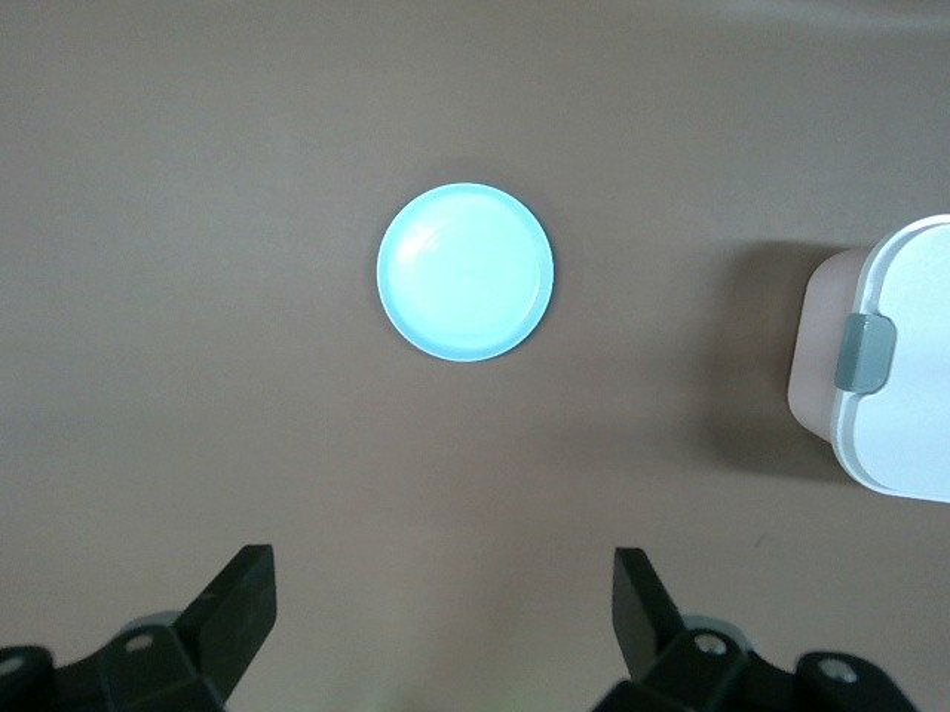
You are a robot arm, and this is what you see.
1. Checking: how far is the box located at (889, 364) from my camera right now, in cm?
I'd estimate 47.0 centimetres.
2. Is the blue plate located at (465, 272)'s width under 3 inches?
no
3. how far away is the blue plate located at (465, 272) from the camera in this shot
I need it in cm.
61.6 centimetres, roughly.
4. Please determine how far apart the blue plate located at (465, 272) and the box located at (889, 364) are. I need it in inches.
Straight line: 15.6 inches.
